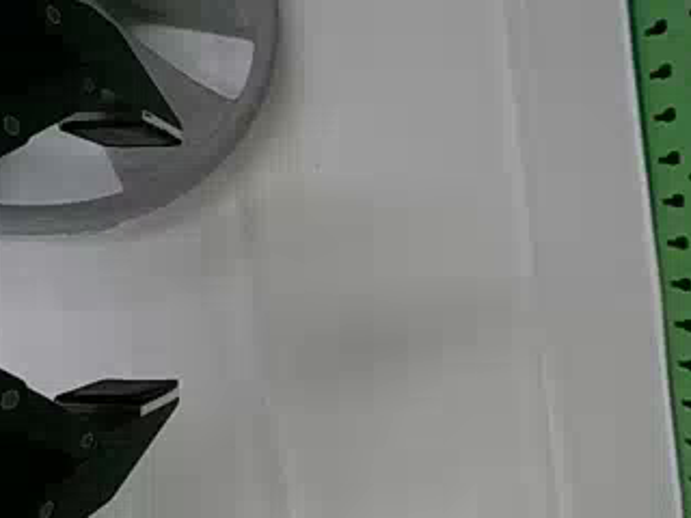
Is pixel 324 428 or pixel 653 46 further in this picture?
pixel 653 46

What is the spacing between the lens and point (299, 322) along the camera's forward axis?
0.37 meters

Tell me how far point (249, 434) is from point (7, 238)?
20.7 cm

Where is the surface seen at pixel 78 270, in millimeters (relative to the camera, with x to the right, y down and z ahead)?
(-173, 8, 318)

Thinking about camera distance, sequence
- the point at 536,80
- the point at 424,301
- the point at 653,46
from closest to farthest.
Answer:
the point at 424,301
the point at 536,80
the point at 653,46

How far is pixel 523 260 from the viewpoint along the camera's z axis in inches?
17.93

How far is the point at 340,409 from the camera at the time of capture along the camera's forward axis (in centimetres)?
38.5

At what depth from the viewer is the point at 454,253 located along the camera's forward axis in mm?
427

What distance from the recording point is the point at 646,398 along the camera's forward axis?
1.736 ft

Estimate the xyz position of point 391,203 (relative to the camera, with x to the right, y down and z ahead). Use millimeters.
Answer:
(41, -48, 405)

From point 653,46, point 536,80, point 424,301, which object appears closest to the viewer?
point 424,301

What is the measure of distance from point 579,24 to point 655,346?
0.39 meters

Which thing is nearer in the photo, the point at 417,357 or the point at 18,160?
the point at 18,160

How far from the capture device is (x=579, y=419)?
1.594ft

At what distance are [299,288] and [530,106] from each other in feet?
0.98

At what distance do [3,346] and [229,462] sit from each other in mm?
166

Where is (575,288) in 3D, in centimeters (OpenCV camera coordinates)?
(24.8, 3.1, 48.2)

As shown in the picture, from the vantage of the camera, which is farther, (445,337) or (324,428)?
(445,337)

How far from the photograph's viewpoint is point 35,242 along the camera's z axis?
0.31m

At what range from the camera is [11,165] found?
0.30 meters

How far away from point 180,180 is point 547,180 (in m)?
0.36

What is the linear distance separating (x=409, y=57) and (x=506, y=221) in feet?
0.59

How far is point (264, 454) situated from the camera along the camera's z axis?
0.36 meters
